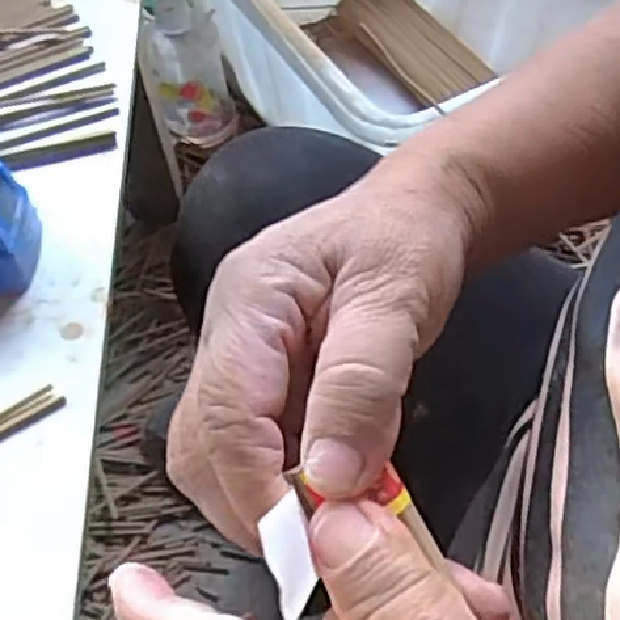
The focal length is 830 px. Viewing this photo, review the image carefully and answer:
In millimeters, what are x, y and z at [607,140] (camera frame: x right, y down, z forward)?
(110, -62, 290)

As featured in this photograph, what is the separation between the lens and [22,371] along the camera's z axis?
40.7 centimetres

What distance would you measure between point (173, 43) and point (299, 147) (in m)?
0.620

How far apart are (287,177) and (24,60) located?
204 mm

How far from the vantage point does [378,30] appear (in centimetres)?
106.6

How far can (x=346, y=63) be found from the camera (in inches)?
43.68

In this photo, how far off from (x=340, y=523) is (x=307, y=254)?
67mm

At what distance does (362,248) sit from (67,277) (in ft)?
0.833

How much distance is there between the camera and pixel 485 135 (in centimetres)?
27.3

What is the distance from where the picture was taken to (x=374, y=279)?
0.215m

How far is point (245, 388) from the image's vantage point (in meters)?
0.205

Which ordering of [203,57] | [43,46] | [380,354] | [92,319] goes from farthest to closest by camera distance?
[203,57] > [43,46] > [92,319] > [380,354]

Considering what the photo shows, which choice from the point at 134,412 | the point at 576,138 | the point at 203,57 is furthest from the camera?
the point at 203,57

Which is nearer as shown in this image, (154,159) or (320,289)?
(320,289)

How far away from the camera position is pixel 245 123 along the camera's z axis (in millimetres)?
1084

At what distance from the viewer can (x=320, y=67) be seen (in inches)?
27.00

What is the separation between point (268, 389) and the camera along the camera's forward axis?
0.675 feet

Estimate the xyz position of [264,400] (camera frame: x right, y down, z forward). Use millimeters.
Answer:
(-10, 21, 205)

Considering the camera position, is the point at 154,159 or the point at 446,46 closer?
the point at 154,159

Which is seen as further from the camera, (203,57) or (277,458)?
(203,57)

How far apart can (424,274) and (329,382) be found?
0.042 meters

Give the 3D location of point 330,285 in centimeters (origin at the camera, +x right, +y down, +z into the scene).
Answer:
(0.6, -0.7, 21.9)

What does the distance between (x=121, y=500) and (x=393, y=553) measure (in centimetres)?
67.1
